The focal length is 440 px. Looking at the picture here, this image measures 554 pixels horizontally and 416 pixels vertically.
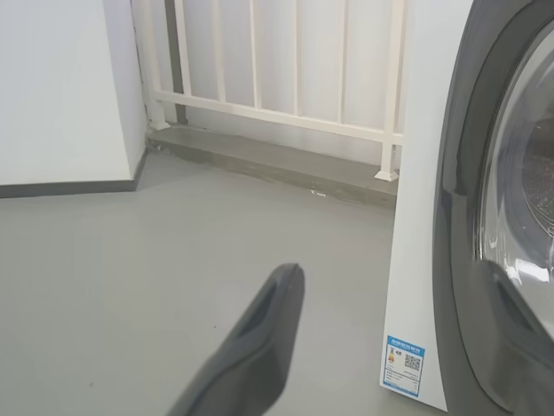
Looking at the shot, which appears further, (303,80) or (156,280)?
(303,80)

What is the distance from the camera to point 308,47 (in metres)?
1.33

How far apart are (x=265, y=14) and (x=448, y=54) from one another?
1.03m

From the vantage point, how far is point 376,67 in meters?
1.22

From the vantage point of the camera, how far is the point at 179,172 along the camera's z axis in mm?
1729

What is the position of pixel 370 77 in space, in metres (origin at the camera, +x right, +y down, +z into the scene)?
(0.275, -0.388, 1.252)

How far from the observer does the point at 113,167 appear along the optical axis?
1.56 metres

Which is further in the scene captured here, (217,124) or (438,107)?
(217,124)

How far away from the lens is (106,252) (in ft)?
4.02

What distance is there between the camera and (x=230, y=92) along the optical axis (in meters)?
1.59

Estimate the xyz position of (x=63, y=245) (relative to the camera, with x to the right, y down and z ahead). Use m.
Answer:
(-0.537, 0.098, 1.271)

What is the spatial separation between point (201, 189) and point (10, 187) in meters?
0.57

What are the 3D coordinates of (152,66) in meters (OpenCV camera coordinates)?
(-0.431, -0.507, 1.677)

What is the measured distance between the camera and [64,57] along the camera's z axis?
1409 mm

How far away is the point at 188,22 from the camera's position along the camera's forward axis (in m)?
1.56

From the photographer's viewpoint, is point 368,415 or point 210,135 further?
point 210,135

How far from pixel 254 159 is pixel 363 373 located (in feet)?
3.17

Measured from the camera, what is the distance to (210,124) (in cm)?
176.9

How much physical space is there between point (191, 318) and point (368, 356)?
376 mm

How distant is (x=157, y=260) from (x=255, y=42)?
0.73 meters

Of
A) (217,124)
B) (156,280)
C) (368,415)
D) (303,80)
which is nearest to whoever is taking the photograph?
(368,415)

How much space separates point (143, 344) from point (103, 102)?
0.86 meters

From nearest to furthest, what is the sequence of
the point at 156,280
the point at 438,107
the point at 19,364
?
the point at 438,107 → the point at 19,364 → the point at 156,280
